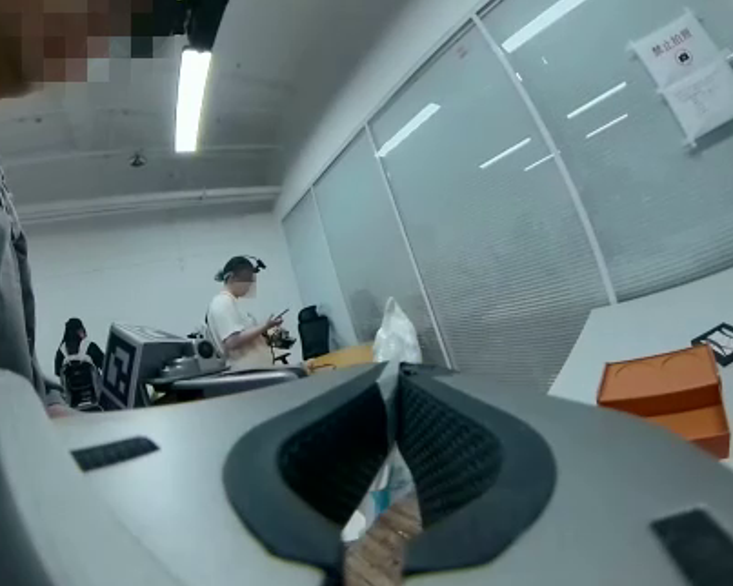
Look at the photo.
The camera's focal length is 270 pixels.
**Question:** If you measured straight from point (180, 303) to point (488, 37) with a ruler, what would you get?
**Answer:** Looks like 3.9 m.

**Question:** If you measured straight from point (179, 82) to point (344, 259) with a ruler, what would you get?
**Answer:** Looks like 2.0 m.

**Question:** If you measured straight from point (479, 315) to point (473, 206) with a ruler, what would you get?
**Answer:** Looks like 0.6 m.

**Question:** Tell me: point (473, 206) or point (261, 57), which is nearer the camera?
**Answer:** Point (473, 206) is closer to the camera.

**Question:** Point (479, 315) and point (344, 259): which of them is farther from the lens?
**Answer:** The farther one is point (344, 259).

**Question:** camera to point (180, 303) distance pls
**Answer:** Approximately 3.1 m.

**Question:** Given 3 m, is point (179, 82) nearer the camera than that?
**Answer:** yes

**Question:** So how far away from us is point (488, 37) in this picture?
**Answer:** Maybe 0.9 m.

